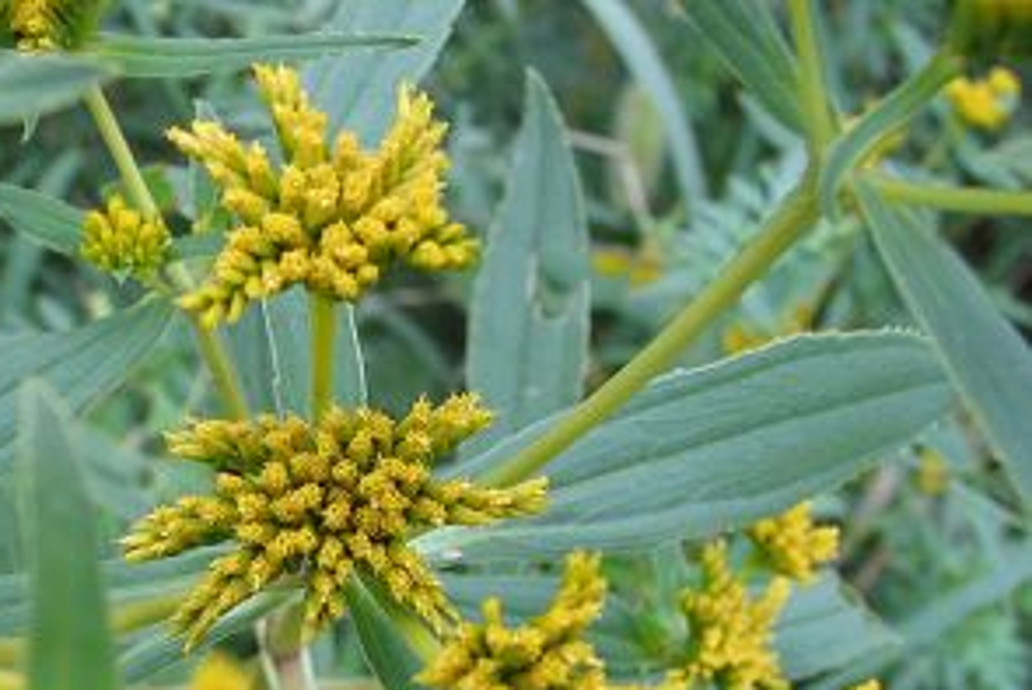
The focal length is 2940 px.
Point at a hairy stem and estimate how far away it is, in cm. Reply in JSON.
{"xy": [673, 334], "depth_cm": 19.7}
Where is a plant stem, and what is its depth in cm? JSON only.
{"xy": [173, 271], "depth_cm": 21.9}
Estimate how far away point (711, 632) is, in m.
0.232
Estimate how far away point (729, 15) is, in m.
0.197
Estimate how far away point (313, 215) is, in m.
0.200
